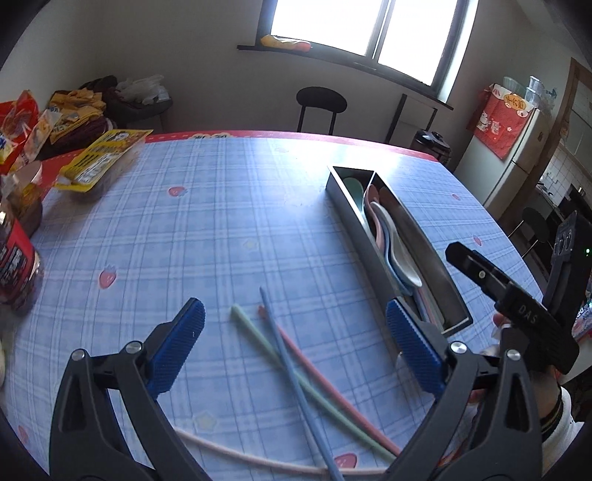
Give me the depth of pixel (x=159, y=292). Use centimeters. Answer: 19.2 cm
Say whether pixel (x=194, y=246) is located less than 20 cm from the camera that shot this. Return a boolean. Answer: false
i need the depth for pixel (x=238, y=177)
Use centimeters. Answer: 34.2 cm
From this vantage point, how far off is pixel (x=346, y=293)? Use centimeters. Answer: 23.7 cm
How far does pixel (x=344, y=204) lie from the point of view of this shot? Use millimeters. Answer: 301 mm
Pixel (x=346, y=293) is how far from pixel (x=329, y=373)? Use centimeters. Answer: 9.0 cm
